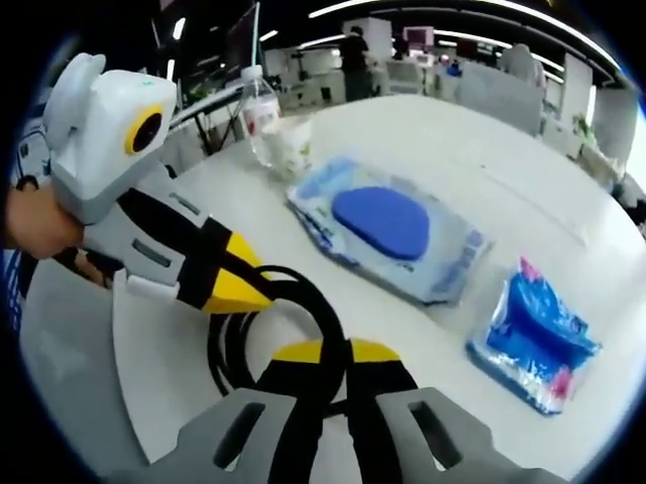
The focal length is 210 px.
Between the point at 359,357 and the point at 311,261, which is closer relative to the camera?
the point at 359,357

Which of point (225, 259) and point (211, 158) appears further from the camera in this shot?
point (211, 158)

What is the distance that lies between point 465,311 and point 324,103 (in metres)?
4.637

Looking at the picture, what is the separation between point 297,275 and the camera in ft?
0.483

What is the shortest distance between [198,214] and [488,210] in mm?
302

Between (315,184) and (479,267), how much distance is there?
0.663 feet

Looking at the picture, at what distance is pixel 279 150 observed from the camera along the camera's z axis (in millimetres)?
247

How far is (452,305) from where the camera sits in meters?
0.126

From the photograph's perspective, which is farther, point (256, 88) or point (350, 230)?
point (256, 88)

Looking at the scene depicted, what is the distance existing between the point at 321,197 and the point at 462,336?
0.201 meters

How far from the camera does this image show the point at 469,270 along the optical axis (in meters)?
0.142

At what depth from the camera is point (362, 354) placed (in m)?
0.085

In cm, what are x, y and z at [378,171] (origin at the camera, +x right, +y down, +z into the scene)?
(5.7, -9.4, 25.7)

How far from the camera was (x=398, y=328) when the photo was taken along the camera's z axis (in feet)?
0.475

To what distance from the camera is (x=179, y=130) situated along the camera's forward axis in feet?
3.781

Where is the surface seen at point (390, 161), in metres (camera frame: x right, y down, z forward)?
(0.088, -0.129, 0.304)

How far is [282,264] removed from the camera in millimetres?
195
